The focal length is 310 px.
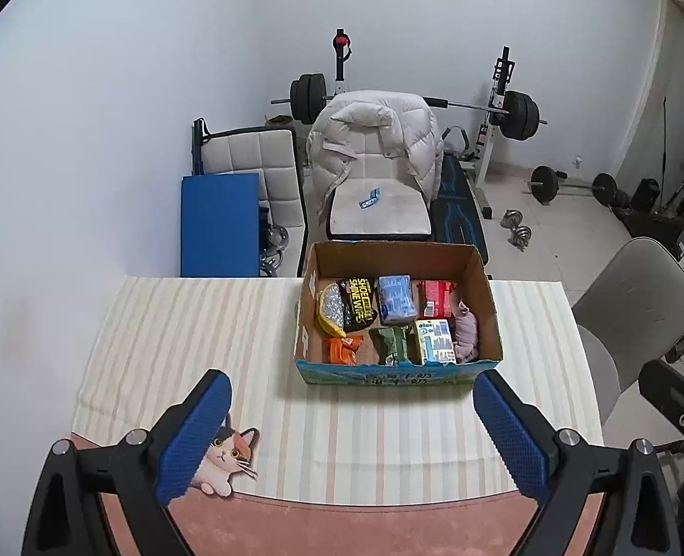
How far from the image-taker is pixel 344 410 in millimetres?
498

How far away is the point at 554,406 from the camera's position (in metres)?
0.462

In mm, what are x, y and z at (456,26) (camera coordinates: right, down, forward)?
(694, -1562, 1336)

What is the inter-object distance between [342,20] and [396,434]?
2041 millimetres

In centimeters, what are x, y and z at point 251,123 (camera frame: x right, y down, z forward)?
(-50.1, -84.8, 150.2)

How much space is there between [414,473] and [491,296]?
0.331 m

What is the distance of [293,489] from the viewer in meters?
0.413

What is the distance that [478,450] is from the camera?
433 millimetres

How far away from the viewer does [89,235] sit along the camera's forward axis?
0.551 meters

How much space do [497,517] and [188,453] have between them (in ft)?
1.762

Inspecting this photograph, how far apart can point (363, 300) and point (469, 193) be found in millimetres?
1426

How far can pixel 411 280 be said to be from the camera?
65.4 cm

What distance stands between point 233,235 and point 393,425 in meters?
0.805

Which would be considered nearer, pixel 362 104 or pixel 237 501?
pixel 237 501

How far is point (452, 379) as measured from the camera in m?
0.483

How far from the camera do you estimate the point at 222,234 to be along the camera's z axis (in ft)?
3.284

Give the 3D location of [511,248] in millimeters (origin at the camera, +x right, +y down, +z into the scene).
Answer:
(1021, -183, 1654)

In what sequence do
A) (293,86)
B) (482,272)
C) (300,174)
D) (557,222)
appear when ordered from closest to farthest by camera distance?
(482,272) → (300,174) → (293,86) → (557,222)

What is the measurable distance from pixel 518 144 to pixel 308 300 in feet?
7.359

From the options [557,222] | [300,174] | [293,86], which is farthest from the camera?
[557,222]

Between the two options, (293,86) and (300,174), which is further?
(293,86)

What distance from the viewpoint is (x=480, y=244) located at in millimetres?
1524

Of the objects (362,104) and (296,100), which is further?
(296,100)
